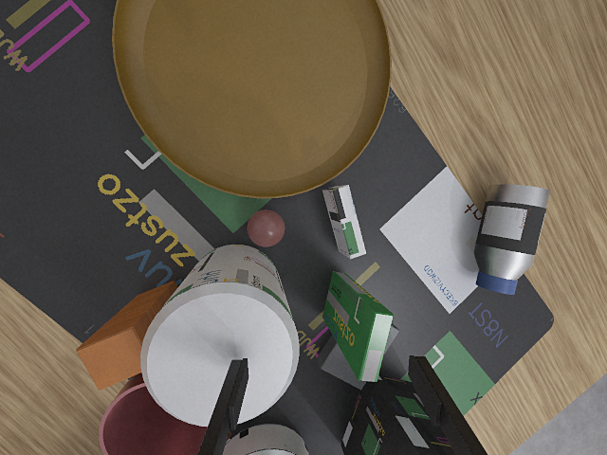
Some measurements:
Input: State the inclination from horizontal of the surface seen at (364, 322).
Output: 90°
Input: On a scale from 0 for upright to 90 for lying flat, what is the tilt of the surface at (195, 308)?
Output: 90°
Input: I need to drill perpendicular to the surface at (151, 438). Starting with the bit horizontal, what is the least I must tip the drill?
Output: 5°
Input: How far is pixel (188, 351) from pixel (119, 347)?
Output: 2 in
